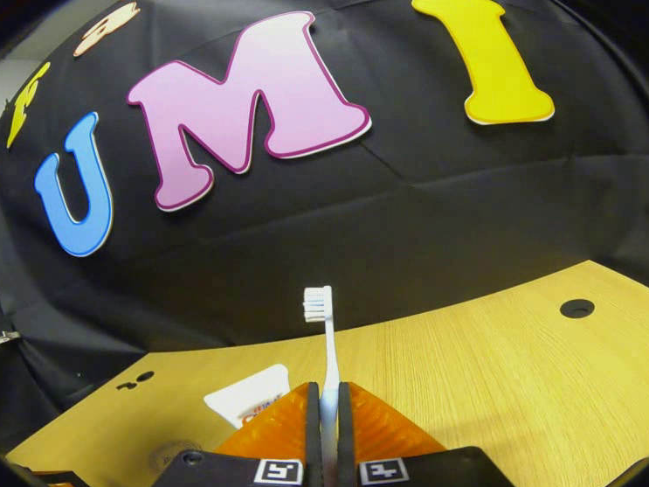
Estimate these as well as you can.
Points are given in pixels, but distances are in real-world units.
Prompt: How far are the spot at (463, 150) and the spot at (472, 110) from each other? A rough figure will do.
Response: Best guess: 7cm.

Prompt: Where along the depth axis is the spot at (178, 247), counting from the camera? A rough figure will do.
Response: 44cm, roughly.

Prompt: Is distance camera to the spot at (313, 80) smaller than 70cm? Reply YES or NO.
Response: YES.

